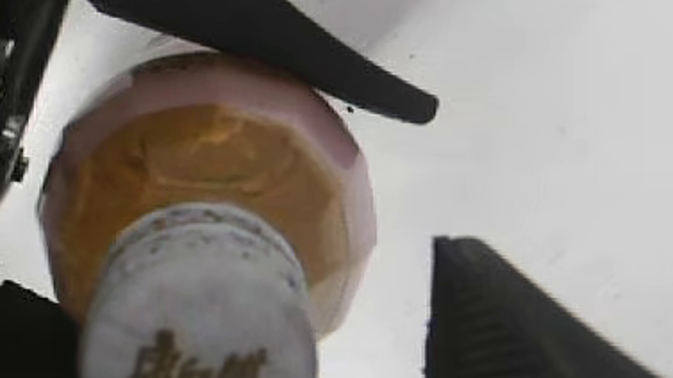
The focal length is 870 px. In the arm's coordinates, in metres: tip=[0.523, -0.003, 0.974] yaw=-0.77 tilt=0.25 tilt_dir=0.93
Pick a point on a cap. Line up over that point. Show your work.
Cap: pixel (197, 348)
Where the gripper would land: (218, 310)
Offset right in the image ~ -0.003 m
Offset up in the image ~ 0.004 m
Image right, in the arm's axes = (cos(yaw), sin(yaw)) = (cos(-0.77), sin(-0.77)) = (0.718, -0.696)
Image up, in the arm's axes = (-sin(yaw), cos(yaw)) = (0.696, 0.718)
Move = offset right * image right + offset up * image up = -0.003 * (0.718, -0.696) + 0.004 * (0.696, 0.718) = (0.001, 0.005) m
Target = tip + move = (0.523, -0.003) + (0.001, 0.005) = (0.524, 0.002) m
Distance to move = sqrt(0.001**2 + 0.005**2) = 0.005 m
Lined up before the move (within 0.02 m)? 0.005 < 0.02, so yes
